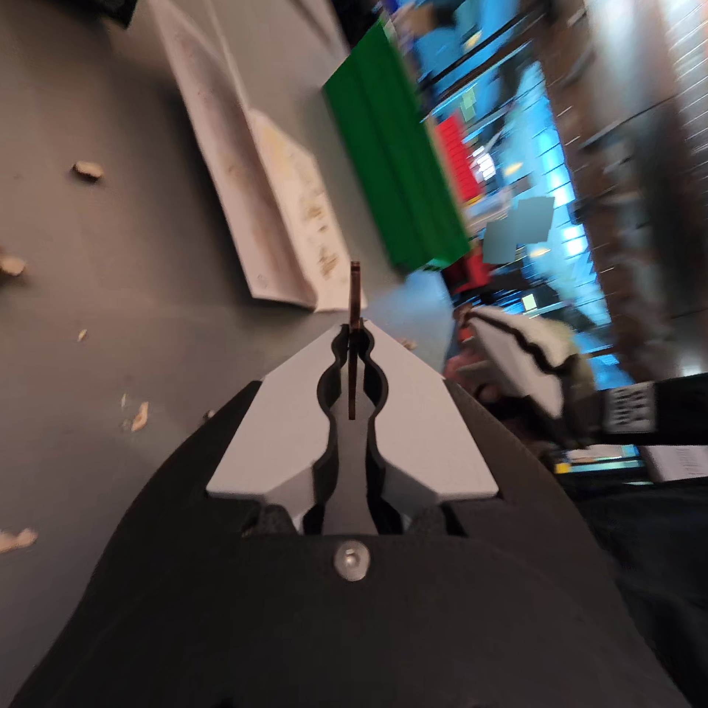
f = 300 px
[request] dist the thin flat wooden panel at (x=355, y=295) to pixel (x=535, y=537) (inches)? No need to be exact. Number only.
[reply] 4
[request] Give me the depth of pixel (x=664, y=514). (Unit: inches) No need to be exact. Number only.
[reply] 10
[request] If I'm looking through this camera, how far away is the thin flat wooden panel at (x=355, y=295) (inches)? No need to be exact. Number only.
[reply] 5
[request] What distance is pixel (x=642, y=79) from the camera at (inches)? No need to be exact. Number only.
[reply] 114
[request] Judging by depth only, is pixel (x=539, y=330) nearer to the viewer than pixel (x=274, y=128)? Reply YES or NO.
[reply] YES
